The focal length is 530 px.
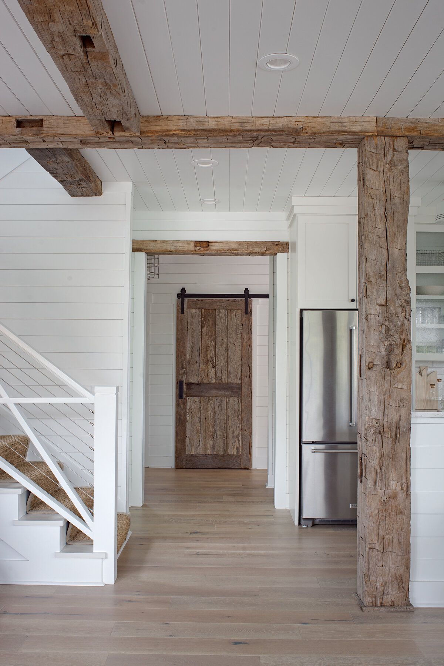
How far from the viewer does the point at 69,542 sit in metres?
3.26

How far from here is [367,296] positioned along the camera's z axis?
9.29 ft

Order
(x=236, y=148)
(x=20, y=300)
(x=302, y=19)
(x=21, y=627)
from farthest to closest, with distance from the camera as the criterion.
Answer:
(x=20, y=300) → (x=236, y=148) → (x=21, y=627) → (x=302, y=19)

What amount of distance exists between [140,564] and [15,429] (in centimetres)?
153

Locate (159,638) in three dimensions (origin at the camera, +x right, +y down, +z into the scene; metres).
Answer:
(-0.30, 1.46, 2.54)

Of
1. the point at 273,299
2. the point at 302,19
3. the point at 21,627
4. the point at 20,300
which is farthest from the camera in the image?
the point at 273,299

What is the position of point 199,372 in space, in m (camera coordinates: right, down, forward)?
(-0.28, 0.48, 6.53)

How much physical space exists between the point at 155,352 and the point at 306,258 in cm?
274

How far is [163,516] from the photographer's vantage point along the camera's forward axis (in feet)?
14.7

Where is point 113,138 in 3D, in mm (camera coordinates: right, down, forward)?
(-580, -1042, 2842)

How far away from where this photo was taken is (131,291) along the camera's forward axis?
471cm

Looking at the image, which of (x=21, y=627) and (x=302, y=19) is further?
(x=21, y=627)

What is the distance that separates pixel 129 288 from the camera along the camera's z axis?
4297 millimetres

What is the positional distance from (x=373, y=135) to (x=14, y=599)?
3.21 m

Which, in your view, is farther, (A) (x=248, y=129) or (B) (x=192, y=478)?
(B) (x=192, y=478)

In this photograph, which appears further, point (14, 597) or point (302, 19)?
point (14, 597)

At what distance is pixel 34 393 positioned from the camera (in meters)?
4.19

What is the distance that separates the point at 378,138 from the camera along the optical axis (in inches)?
113

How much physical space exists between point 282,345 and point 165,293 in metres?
2.18

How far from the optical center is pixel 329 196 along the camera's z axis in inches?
175

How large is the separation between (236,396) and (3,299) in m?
3.17

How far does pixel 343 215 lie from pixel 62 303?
243 cm

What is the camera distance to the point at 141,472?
4.75 metres
